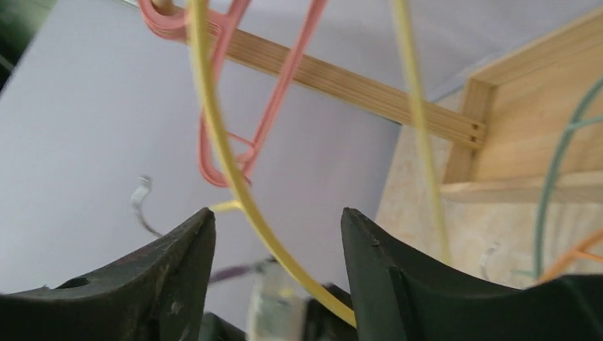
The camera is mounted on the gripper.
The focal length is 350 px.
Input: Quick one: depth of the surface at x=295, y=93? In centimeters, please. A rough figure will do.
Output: ~95 cm.
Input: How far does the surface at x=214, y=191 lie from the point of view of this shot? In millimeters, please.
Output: ~858 mm.
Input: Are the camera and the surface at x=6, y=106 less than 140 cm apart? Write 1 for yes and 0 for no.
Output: 1
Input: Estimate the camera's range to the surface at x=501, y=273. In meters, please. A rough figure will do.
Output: ~0.49 m.
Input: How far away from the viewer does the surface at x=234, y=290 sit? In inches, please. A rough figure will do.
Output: ~33 in.
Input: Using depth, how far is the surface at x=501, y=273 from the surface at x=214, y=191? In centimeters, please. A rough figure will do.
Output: ~62 cm.
